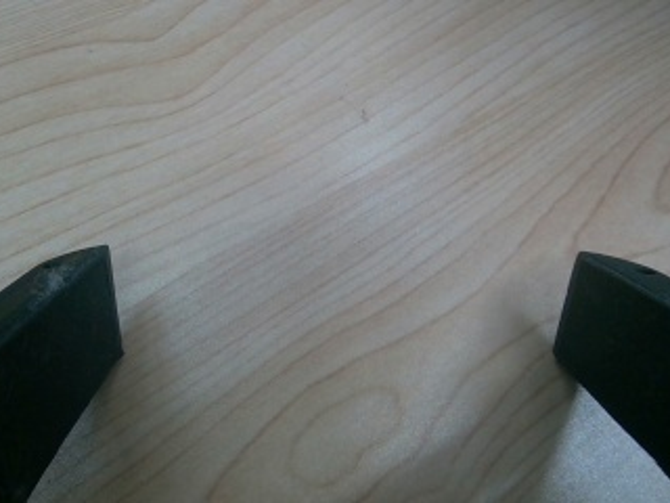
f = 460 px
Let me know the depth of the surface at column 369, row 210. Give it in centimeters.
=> 11.1 centimeters or so.
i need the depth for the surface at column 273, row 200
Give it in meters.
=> The camera is 0.110 meters from the surface at column 273, row 200.
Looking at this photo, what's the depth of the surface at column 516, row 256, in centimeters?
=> Roughly 11.0 centimeters from the viewpoint.
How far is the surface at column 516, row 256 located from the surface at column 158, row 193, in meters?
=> 0.087 meters
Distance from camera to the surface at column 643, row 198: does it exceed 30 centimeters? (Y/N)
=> N
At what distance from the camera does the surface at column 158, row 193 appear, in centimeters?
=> Looks like 10.8 centimeters.
